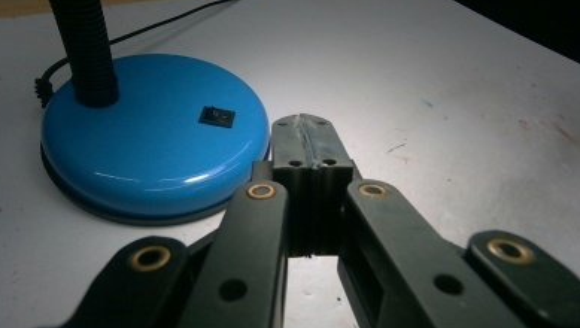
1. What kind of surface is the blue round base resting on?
A pale, flat tabletop
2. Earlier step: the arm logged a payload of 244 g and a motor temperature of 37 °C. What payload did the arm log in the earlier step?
244 g
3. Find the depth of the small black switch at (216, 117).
Along the camera's viewing axis, the small black switch at (216, 117) is 20.9 cm out.
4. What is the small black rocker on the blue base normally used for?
Turning it on or off
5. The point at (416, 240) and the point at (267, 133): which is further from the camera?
Looking at the point at (416, 240) and the point at (267, 133), the one further back is the point at (267, 133).
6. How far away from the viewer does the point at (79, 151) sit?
From where the picture was taken, the point at (79, 151) is about 17.2 cm away.
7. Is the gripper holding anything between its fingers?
No, it looks empty
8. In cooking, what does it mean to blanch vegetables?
Boil briefly, then cool quickly
